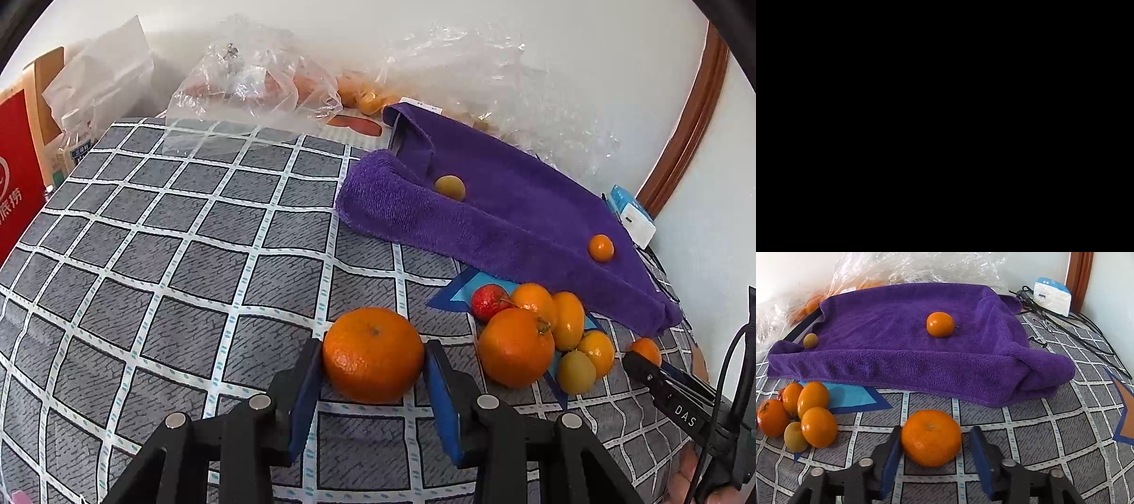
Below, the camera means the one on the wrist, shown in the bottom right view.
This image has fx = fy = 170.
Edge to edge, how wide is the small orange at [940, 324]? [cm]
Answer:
The small orange at [940, 324]: about 3.4 centimetres.
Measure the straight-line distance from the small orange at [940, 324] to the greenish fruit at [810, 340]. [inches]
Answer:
I'd say 7.7 inches.
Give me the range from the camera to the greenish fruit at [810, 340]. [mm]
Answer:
196 millimetres.
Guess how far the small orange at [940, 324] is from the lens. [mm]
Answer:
Roughly 183 millimetres from the viewpoint.
